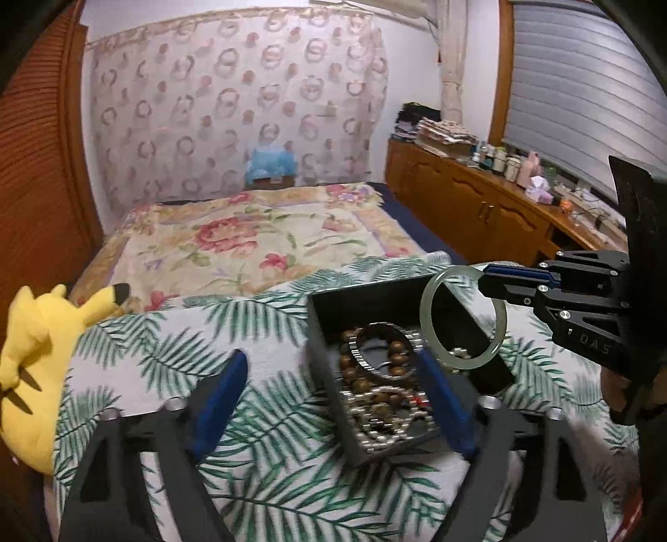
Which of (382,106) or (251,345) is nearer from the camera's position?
(251,345)

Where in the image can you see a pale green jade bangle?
[430,325]

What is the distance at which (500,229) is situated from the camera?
1.143m

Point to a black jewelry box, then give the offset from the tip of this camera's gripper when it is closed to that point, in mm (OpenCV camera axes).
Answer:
(329,309), offset (-2, -14, 78)

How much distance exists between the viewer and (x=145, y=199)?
1515 millimetres

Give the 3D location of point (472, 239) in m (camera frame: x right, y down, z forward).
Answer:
(0.828, -0.267, 1.348)

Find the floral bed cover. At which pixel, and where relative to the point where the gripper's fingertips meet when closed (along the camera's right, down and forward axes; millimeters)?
(250, 238), offset (-306, -205, 781)

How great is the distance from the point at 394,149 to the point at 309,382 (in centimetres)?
214.3

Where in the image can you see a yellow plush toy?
(38,359)

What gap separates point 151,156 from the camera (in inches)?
53.07

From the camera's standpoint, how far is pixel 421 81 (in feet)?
5.193

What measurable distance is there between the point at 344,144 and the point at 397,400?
202.1cm

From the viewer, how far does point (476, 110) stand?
4.547 ft

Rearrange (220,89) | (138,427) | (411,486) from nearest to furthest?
(138,427) < (411,486) < (220,89)

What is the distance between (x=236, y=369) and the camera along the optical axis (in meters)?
0.098

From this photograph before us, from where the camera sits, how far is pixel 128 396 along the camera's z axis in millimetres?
159

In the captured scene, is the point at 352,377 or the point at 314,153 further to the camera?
the point at 314,153

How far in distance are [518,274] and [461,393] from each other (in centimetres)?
11.7

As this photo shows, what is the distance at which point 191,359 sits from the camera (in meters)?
0.203

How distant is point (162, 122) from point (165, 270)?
53.59 inches

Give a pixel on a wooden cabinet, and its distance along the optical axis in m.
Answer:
(480, 209), 1.247 m

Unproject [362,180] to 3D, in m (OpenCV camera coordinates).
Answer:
(0.240, -0.865, 2.014)

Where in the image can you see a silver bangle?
(377, 334)
